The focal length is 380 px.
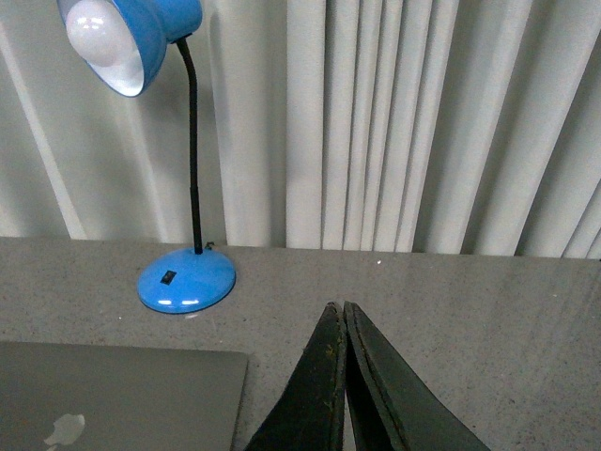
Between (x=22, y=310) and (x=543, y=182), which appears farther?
(x=543, y=182)

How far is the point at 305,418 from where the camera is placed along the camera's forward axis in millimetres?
60

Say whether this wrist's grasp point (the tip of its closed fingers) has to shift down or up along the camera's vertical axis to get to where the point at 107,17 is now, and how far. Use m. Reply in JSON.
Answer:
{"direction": "up", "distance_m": 0.211}

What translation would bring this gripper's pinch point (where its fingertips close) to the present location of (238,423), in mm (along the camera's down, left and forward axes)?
(166, 70, 263)

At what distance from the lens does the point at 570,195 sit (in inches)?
21.89

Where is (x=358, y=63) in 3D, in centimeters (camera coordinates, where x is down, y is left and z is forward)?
(-20.8, -7.1, 46.4)

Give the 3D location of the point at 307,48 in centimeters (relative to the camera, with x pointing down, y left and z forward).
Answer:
(-22.3, -0.8, 45.6)

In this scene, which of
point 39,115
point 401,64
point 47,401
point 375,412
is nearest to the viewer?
point 375,412

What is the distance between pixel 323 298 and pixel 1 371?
38.0 cm

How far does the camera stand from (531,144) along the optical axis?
20.38 inches

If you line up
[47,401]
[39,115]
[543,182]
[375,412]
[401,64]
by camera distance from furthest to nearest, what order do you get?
[543,182] > [39,115] > [401,64] > [47,401] > [375,412]

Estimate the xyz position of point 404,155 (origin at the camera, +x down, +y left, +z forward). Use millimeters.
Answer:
(-105, -145, 527)

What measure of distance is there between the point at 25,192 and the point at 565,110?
83.3 cm

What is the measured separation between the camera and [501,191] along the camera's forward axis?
57.3 cm

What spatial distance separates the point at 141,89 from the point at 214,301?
277 mm

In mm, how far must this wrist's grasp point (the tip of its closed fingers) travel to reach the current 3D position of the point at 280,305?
418

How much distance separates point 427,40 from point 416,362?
381 millimetres

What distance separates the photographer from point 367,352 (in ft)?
0.249

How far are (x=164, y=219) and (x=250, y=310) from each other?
235mm

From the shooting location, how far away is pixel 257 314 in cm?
49.4

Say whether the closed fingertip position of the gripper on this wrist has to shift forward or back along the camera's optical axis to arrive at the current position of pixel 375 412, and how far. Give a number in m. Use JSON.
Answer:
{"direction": "back", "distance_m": 0.032}

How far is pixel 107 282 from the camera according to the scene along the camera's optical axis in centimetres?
54.7

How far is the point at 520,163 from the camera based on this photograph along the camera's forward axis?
53.6cm

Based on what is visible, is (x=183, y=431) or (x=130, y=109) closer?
(x=183, y=431)

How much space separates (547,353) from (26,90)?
2.433 feet

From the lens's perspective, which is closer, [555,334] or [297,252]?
[555,334]

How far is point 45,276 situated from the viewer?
0.557 metres
